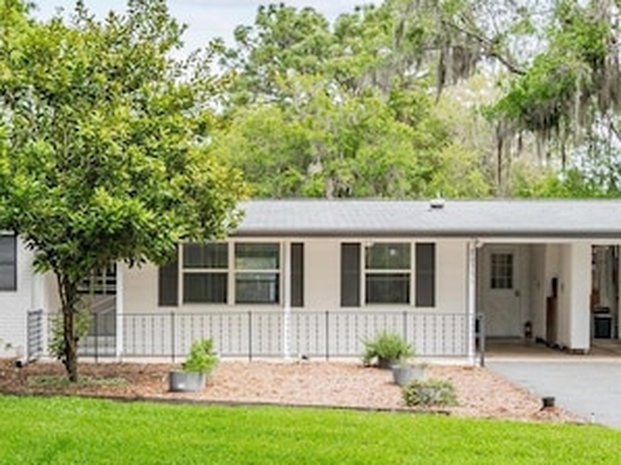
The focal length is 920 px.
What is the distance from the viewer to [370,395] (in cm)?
1021

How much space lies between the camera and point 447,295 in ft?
48.7

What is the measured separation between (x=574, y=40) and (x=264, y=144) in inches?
343

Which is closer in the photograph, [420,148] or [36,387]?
[36,387]

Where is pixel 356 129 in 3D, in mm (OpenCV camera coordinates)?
(1191, -2709, 24499)

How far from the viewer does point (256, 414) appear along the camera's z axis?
28.1 ft

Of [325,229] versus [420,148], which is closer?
[325,229]

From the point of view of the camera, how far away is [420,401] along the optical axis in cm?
919

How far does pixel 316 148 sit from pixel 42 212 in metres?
15.6

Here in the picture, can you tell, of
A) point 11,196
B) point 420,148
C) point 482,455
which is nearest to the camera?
point 482,455

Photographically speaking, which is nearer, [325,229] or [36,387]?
[36,387]

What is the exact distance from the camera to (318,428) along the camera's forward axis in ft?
25.7

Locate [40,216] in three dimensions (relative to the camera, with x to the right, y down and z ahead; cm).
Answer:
(-293, -17, 979)

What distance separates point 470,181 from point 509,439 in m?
21.3

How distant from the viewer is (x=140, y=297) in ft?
47.5

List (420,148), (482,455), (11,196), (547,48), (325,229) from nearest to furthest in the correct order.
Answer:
(482,455)
(11,196)
(325,229)
(547,48)
(420,148)

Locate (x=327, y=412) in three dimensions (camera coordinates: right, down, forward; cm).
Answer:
(16, 173, 876)

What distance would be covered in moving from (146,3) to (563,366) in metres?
7.72

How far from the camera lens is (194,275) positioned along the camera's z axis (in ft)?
47.6

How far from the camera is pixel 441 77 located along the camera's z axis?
22.5 m

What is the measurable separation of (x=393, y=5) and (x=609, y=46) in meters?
5.66

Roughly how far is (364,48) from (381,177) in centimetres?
471

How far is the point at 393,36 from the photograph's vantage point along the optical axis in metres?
23.3
